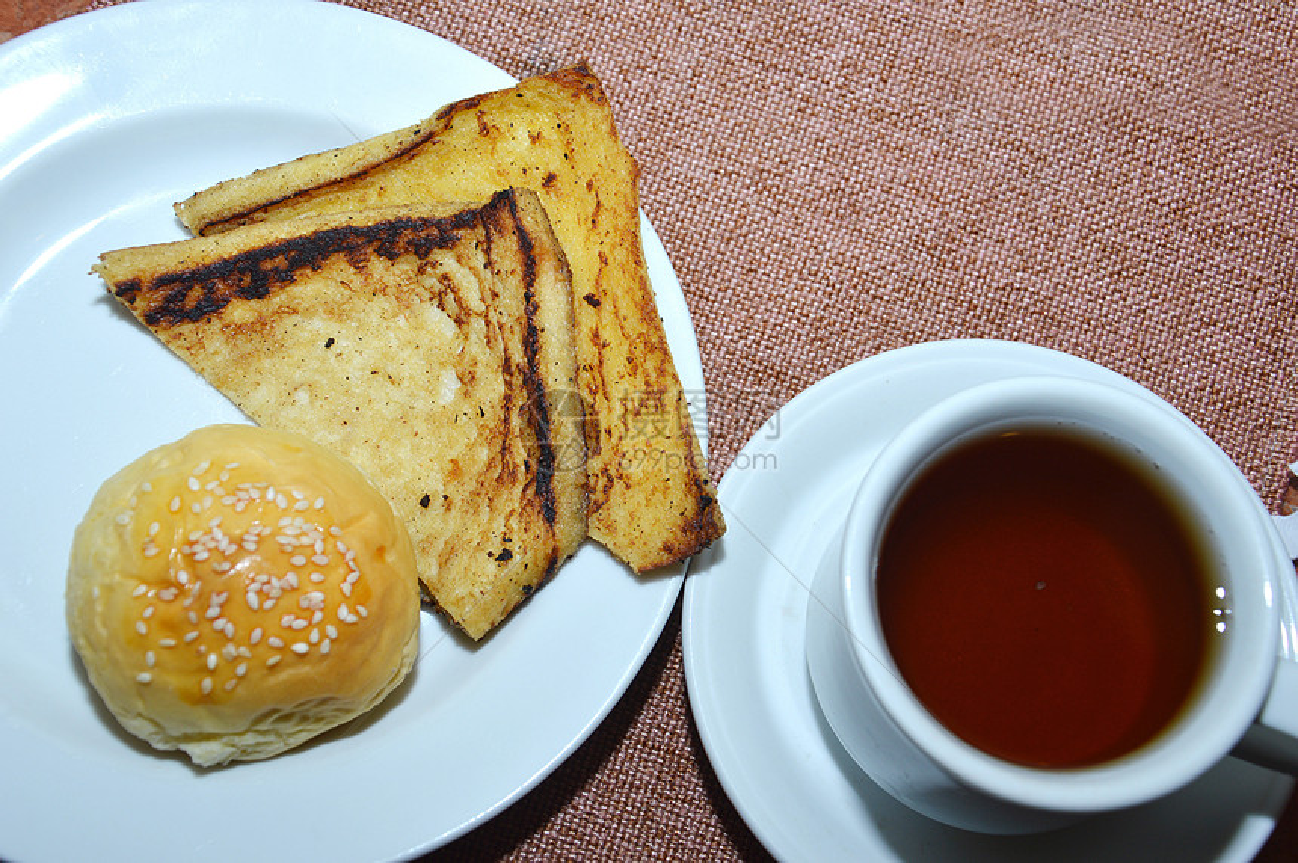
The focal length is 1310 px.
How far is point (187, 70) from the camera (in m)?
0.311
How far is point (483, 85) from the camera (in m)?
0.314
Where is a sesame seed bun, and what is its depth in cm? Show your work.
Location: (242, 595)
Edges: (67, 604), (417, 586)
Span in pixels = √((417 − 67)² + (604 − 586)²) = 350 px
Real span ≈ 7.5 cm
Depth = focal length × real span ÷ span in pixels = 1310 × 7.5 ÷ 350 = 28.1 cm
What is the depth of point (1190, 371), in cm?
34.0
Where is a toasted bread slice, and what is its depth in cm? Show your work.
Location: (598, 252)
Edges: (412, 125), (725, 528)
Span in pixels = √((725 − 412)² + (528 − 125)²) = 510 px
Real span ≈ 12.0 cm
Depth = focal length × real span ÷ span in pixels = 1310 × 12.0 ÷ 510 = 30.8 cm
